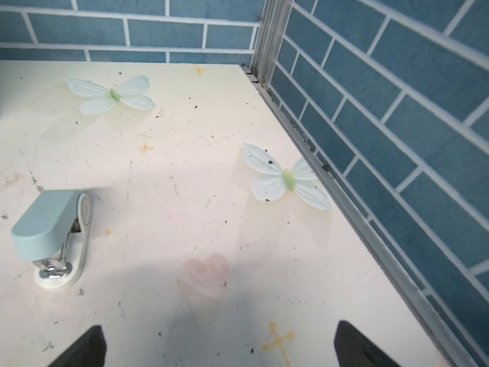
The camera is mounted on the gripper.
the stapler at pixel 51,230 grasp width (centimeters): 5.2
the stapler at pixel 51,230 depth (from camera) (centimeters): 13.3
